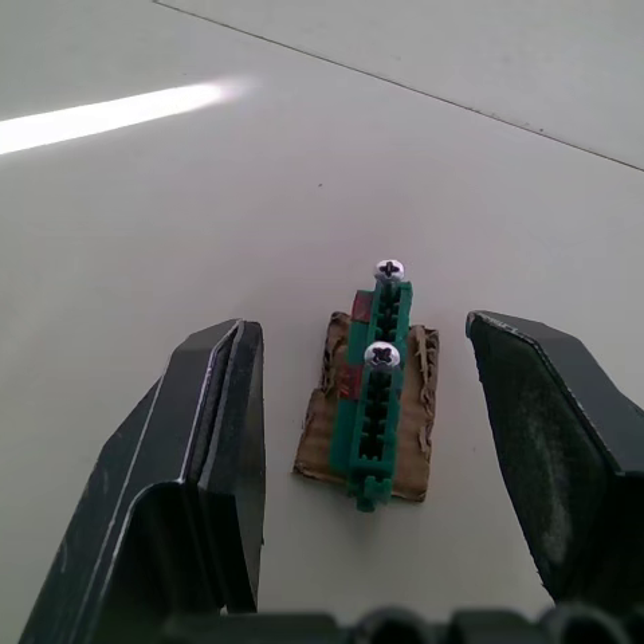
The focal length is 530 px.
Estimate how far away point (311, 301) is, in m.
0.132
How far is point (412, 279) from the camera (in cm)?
13.6
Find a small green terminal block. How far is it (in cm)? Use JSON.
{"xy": [364, 448], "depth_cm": 10.3}
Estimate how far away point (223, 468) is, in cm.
6.1
